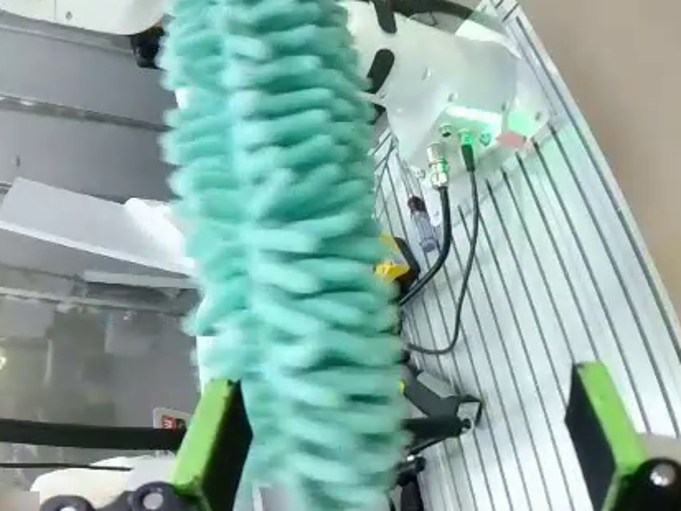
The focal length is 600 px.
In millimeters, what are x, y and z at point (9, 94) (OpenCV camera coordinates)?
(-1935, -897, 2985)

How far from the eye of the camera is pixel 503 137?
0.698 metres

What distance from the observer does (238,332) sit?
7.80 inches

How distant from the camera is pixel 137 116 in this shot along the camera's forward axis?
3.457 meters

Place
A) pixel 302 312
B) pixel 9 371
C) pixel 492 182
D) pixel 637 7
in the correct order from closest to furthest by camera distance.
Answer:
pixel 302 312 → pixel 637 7 → pixel 492 182 → pixel 9 371

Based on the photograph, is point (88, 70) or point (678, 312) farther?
point (88, 70)

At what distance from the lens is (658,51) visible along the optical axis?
0.379 m

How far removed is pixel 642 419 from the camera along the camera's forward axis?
0.507 meters

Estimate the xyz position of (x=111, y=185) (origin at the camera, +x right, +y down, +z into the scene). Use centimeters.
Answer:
(-131.3, -38.5, 320.5)

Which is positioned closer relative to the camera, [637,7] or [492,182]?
[637,7]

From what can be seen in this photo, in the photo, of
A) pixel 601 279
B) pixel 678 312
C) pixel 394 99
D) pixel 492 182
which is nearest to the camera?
pixel 678 312

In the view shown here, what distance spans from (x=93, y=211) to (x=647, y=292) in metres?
0.788

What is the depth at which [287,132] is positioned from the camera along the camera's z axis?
19.2 centimetres

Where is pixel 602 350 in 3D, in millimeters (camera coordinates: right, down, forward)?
(265, 100, 559)

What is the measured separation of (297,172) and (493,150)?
568 millimetres

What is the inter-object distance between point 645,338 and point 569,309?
10.2 centimetres

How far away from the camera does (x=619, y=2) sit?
0.412 meters

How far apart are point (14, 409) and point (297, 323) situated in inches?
109.28

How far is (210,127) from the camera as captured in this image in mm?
204

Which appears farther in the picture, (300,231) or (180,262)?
(180,262)

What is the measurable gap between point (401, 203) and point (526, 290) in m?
0.283

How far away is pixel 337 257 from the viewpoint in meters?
0.199

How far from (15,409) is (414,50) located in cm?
256.8
